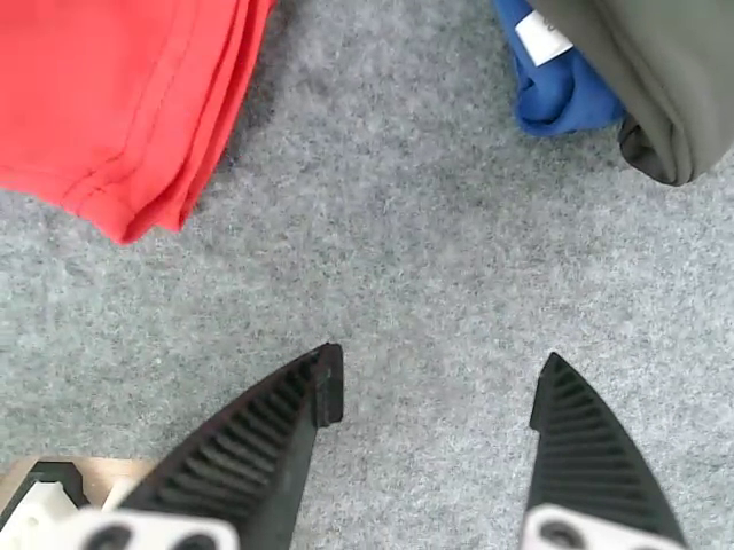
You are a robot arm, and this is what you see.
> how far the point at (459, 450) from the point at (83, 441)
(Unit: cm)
15.5 cm.
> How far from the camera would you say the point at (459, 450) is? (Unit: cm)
23.0 cm.
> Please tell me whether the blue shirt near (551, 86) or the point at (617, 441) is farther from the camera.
The blue shirt near (551, 86).
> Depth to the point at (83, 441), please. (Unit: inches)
8.0 in.
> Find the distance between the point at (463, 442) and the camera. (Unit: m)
0.229 m.
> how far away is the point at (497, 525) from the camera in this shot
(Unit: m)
0.244 m.
